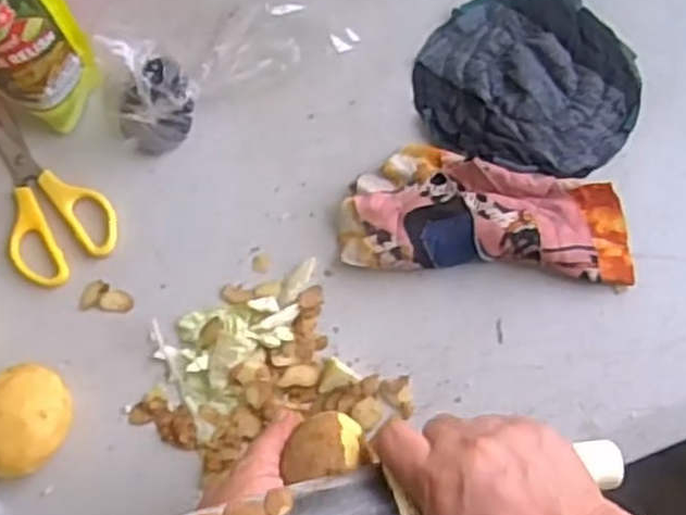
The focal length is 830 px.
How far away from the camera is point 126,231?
56.4cm

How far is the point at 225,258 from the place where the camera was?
55.2cm

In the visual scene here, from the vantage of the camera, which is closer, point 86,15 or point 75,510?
point 75,510

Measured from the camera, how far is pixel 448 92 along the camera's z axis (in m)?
0.553

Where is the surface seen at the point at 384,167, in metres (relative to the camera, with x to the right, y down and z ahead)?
(0.028, -0.059, 0.546)

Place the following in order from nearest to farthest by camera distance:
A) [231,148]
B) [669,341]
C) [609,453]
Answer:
1. [609,453]
2. [669,341]
3. [231,148]

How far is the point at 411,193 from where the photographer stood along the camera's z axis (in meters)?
0.532

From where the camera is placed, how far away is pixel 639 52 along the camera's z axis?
1.790ft

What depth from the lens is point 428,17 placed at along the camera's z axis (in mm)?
572

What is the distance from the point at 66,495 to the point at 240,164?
0.758 feet

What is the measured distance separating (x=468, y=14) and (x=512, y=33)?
0.035 m

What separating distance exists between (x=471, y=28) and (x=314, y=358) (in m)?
0.246

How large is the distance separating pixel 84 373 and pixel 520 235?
28.5cm

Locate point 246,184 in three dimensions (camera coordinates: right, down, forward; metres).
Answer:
(-0.064, -0.049, 0.564)

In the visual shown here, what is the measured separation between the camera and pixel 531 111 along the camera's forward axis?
0.536 metres

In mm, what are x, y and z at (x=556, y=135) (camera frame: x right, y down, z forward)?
(140, -80, 531)

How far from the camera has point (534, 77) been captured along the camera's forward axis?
54.0 centimetres

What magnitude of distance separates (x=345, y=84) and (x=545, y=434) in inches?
11.46

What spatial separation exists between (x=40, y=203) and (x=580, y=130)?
1.176 ft

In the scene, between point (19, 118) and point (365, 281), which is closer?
point (365, 281)

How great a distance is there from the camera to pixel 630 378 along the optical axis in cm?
50.0

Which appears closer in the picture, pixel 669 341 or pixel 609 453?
pixel 609 453

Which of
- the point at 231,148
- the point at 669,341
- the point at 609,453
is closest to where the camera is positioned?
the point at 609,453
